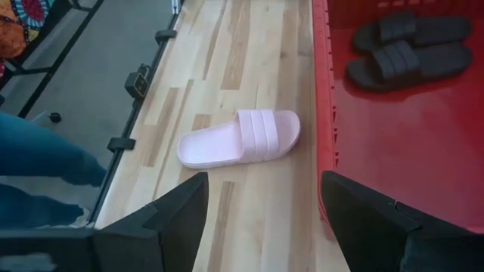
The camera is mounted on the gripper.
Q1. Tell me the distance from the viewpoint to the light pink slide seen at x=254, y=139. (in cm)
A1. 45.2 cm

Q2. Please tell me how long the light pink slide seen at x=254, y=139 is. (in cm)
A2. 24.3 cm

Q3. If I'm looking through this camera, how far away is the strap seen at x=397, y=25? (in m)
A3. 0.531 m

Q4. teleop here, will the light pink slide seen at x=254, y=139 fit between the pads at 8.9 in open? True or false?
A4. true

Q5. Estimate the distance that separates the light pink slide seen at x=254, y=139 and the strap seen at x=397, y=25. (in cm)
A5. 40.9 cm

